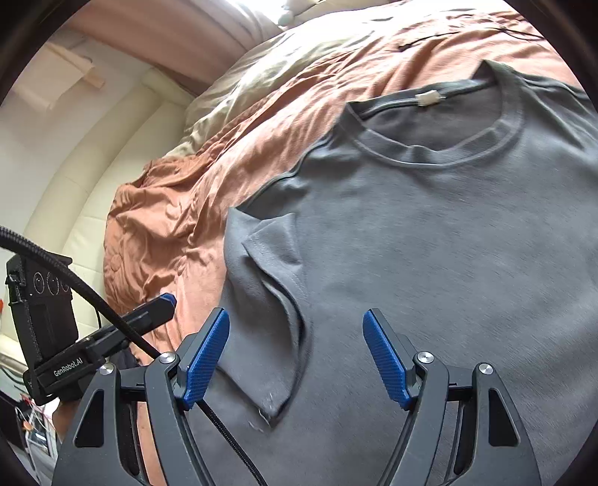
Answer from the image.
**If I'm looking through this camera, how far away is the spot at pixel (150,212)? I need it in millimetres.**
Approx. 537 mm.

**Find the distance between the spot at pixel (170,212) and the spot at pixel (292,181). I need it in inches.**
Approx. 16.2 in.

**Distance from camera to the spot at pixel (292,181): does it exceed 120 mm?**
Yes.

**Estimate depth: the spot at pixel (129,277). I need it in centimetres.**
Approx. 51.6 cm.

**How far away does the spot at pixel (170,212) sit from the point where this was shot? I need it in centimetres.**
Approx. 52.3 cm.

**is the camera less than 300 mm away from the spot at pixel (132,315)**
Yes.

